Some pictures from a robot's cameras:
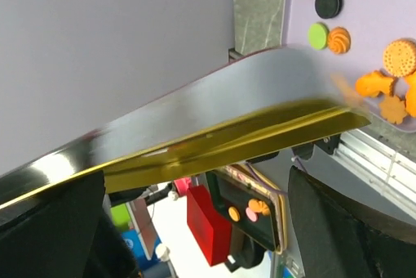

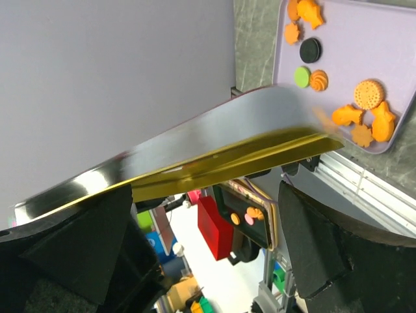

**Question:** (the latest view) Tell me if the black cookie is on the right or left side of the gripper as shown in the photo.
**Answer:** right

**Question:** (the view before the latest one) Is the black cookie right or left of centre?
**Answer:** right

